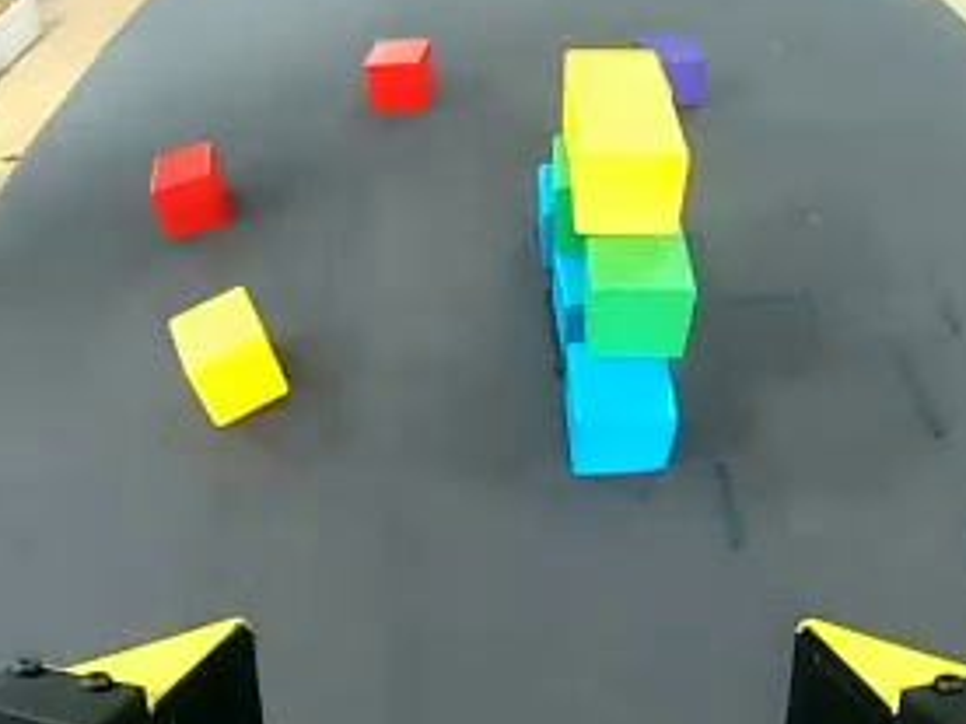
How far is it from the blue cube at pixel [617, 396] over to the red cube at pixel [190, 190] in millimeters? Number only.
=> 217
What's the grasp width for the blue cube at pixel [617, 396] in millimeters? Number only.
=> 32
